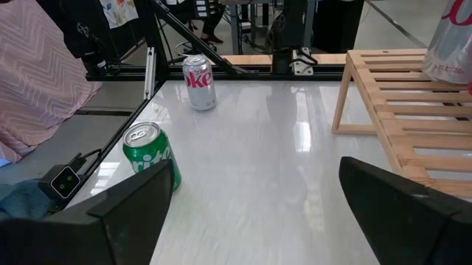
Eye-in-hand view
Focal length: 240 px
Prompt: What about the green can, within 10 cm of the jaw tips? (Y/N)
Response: N

